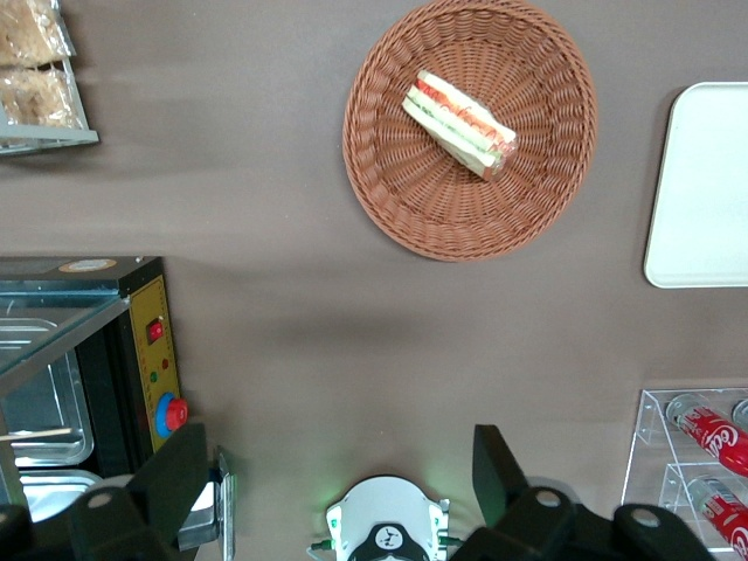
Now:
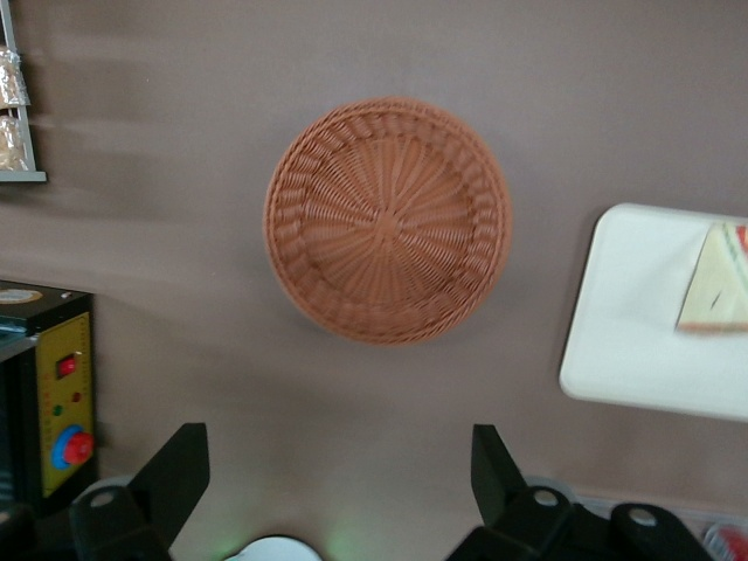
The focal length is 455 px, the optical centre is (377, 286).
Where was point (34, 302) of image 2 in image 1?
[112, 267]
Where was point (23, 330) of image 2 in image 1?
[117, 292]
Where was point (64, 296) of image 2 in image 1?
[138, 260]
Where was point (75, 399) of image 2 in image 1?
[164, 365]
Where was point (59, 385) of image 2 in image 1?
[150, 350]
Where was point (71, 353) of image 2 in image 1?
[156, 318]
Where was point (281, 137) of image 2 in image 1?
[343, 59]
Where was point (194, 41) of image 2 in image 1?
out of view
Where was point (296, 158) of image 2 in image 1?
[371, 74]
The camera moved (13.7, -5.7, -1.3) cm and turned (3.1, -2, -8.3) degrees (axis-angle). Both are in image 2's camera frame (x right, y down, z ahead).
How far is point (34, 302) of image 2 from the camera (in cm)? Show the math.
In image 1: (112, 267)
Lens distortion: small
With the camera's turn undone = (112, 267) rotated by (-3.1, 2, 8.3) degrees = (137, 256)
Disparity in x = 137 - 34 = 103 px
Pixels from centre = 137 - 377 = -240 px
Depth = (focal length × move right - pixels from centre × move ahead) / disparity = (455 × 13.7 - (-240) × (-1.3)) / 103 = (6233.5 - 312) / 103 = 5921.5 / 103 = 57.5 cm
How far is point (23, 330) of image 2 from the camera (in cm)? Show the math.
In image 1: (117, 292)
Lens distortion: small
With the camera's turn undone = (117, 292) rotated by (-3.1, 2, 8.3) degrees = (138, 280)
Disparity in x = 138 - 23 = 115 px
Pixels from centre = 138 - 377 = -239 px
Depth = (focal length × move right - pixels from centre × move ahead) / disparity = (455 × 13.7 - (-239) × (-1.3)) / 115 = (6233.5 - 310.7) / 115 = 5922.8 / 115 = 51.5 cm
